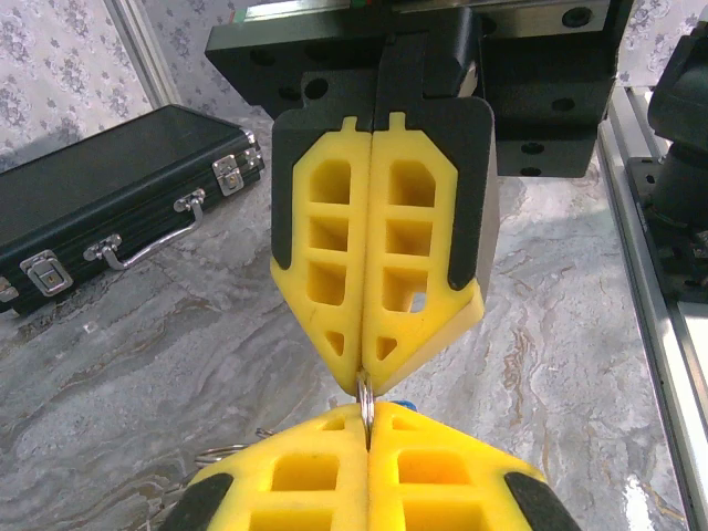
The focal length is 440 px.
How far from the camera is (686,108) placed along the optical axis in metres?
0.300

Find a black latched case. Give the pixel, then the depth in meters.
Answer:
[101,211], 0.399 meters

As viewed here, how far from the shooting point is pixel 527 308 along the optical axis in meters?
0.330

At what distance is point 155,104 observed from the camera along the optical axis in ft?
2.632

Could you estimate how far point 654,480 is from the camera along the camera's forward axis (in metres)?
0.230

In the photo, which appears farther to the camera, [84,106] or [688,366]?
[84,106]

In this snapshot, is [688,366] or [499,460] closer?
[499,460]

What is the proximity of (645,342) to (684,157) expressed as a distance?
0.497 ft

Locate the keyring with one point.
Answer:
(365, 396)

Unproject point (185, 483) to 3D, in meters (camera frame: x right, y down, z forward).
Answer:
(-0.106, 0.133, 0.263)

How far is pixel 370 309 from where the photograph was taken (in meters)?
0.100

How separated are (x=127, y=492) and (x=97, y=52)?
2.302 ft

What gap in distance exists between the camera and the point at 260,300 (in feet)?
1.229

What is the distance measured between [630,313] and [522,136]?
249mm

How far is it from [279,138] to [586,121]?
0.083 m

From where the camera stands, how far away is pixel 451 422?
27.0 cm

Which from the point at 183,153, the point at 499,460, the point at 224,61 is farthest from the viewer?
the point at 183,153

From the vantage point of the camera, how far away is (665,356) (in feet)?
0.934

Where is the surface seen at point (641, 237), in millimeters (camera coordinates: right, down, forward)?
(242, -25, 370)
